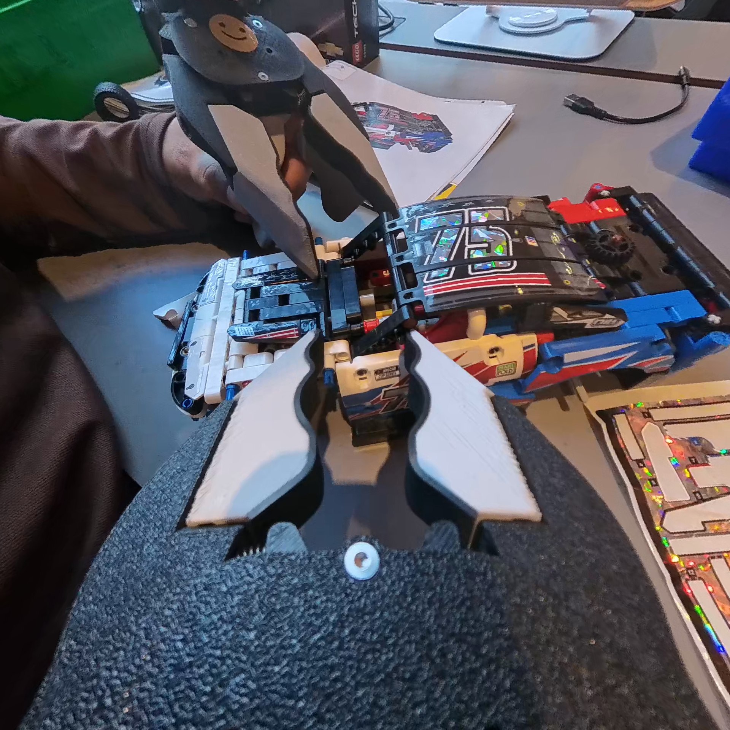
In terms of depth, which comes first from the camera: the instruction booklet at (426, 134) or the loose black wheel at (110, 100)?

Closer: the instruction booklet

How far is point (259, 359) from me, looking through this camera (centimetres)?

Estimated at 15.7 centimeters.

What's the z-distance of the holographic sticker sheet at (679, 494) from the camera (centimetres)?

It's 14.7 centimeters away.

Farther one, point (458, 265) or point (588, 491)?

Point (458, 265) is farther.

